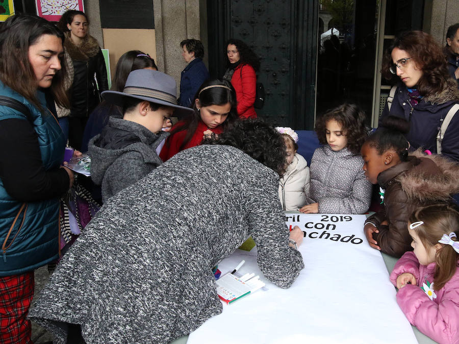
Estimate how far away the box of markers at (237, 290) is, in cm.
160.7
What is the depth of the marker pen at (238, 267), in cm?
178.0
